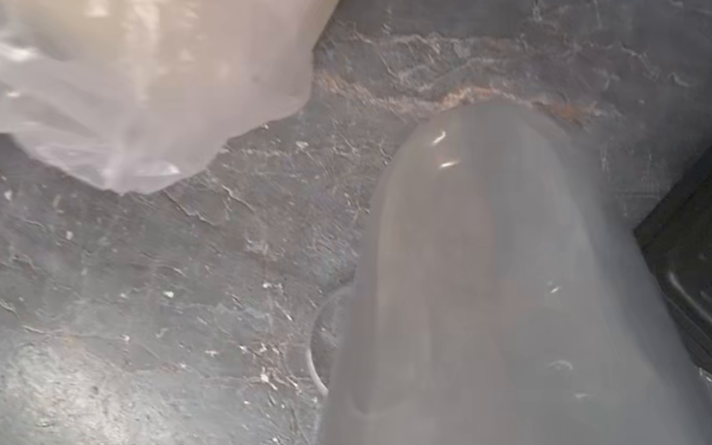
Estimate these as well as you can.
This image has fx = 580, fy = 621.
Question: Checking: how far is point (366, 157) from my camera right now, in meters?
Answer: 0.339

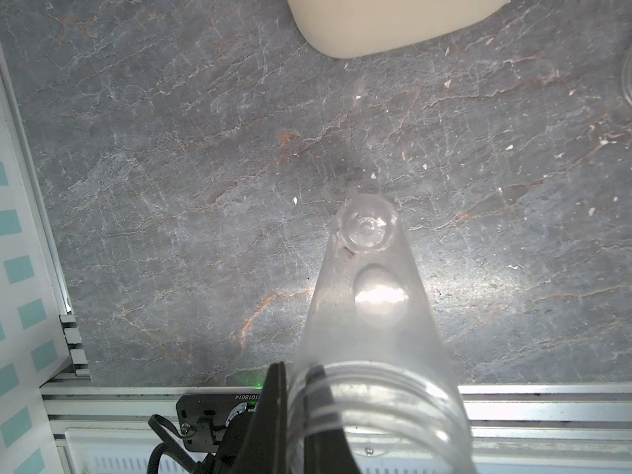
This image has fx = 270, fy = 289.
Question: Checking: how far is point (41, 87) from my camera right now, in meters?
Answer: 0.260

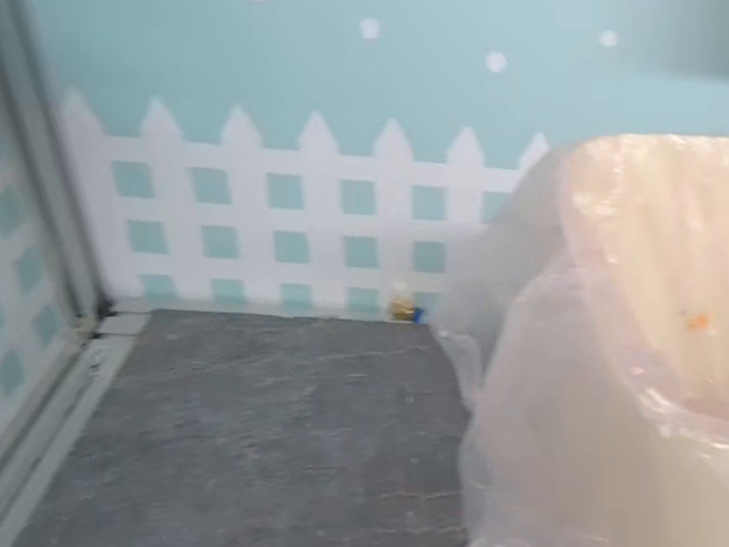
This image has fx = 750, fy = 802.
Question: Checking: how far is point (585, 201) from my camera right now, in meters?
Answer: 0.326

